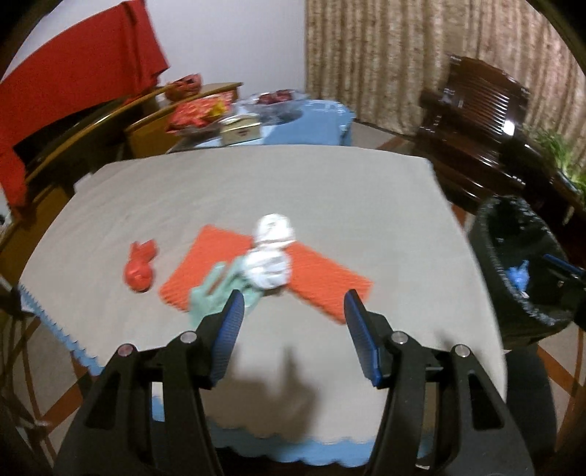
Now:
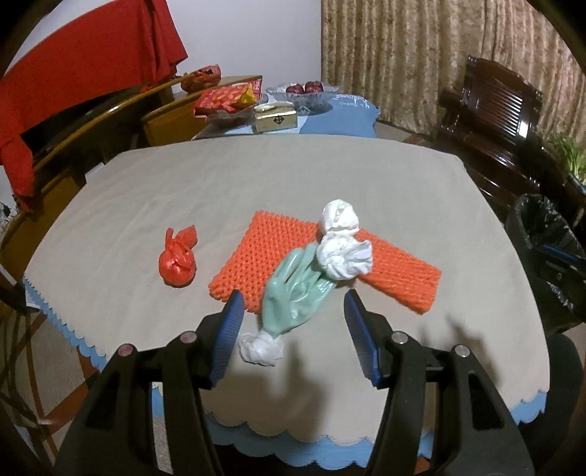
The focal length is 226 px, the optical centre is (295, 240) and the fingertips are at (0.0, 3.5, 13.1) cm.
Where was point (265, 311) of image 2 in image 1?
[191, 316]
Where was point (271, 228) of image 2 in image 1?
[214, 241]
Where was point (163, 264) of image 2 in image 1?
[127, 273]
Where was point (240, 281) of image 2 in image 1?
[183, 288]
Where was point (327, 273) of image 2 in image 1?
[250, 283]
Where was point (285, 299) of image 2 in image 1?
[207, 306]
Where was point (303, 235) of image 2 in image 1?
[239, 247]
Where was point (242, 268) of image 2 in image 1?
[186, 276]
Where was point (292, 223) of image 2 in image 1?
[232, 236]
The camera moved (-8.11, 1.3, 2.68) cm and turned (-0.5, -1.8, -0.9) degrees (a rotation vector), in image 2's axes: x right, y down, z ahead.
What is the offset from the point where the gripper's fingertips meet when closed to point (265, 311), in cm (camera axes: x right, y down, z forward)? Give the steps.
Same point in image 1: (191, 316)
Lens distortion: too large to triangulate
Depth by eye ≈ 19.8 cm
Right of the camera ≈ -2.7 cm
Down from the camera ≈ 6.4 cm
Offset = (right, down, depth) − fingertips = (-2.7, 6.4, 19.8) − (0.0, 3.5, 13.1) = (-2.7, 2.9, 6.7) cm
Would the fingertips close on that exact spot? no
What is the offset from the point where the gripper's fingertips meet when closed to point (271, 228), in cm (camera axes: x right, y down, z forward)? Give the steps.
Same point in image 1: (214, 241)
Lens distortion: too large to triangulate
Depth by eye ≈ 30.6 cm
Right of the camera = (x − centre x) × depth / focal length = (271 − 295) × 30.6 / 226 = -3.2 cm
Down from the camera = (y − centre y) × depth / focal length = (228 − 240) × 30.6 / 226 = -1.6 cm
Offset = (right, down, depth) − fingertips = (-3.2, -1.6, 30.6) − (0.0, 3.5, 13.1) = (-3.2, -5.1, 17.5) cm
Would the fingertips close on that exact spot? no
